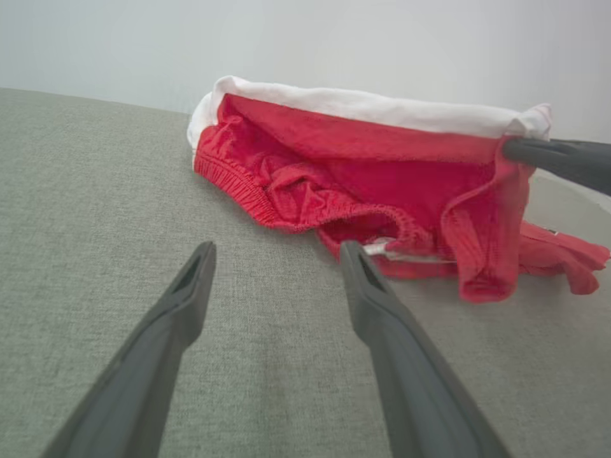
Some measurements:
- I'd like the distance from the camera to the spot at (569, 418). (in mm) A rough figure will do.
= 186
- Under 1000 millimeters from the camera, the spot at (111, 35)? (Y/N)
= Y.
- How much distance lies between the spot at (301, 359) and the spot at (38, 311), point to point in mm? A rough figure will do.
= 134
